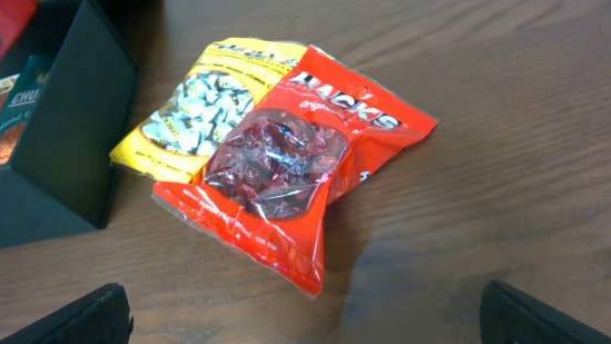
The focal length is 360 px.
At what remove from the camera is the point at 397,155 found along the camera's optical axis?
0.239 m

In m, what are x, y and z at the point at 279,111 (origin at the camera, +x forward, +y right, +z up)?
(0.227, -0.016, 0.038)

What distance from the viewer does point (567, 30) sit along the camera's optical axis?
27.5 centimetres

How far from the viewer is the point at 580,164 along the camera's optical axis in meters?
0.212

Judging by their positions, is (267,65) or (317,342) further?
(267,65)

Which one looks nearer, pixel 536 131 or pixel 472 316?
pixel 472 316

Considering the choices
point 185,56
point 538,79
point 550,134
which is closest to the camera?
point 550,134

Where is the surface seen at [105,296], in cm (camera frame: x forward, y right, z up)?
(8.5, -4.8, -3.0)

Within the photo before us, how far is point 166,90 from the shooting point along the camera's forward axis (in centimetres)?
32.5

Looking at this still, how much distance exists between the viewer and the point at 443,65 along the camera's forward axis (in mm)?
278

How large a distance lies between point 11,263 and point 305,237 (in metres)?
0.219

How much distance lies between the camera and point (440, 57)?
28.4cm

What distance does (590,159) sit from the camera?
0.213m

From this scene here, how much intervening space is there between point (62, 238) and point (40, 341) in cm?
22.2

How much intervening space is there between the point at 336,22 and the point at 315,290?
0.252 metres

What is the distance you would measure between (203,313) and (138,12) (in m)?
0.372

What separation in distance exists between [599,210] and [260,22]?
1.017 feet

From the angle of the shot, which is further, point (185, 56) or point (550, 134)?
point (185, 56)

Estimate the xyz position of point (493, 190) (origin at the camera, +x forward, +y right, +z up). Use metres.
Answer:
(0.212, 0.110, -0.011)

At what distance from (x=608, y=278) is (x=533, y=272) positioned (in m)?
0.032

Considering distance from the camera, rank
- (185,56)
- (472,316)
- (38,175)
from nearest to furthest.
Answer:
(472,316)
(38,175)
(185,56)

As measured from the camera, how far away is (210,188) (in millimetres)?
201

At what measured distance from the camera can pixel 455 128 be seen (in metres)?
0.243
